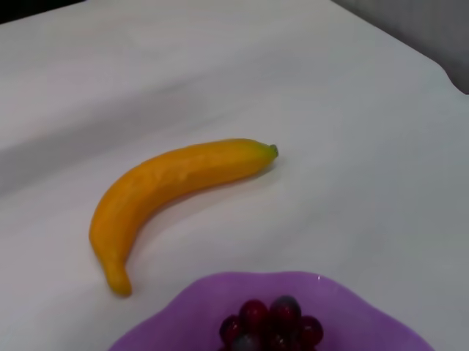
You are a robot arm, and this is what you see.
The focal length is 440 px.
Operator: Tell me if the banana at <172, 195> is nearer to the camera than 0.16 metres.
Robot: no
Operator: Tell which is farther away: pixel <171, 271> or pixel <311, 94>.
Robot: pixel <311, 94>
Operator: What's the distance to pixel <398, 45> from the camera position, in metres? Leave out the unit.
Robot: 0.583
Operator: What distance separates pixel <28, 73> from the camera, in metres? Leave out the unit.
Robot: 0.521
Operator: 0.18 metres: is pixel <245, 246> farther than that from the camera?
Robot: yes
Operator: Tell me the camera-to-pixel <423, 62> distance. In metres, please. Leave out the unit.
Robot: 0.559
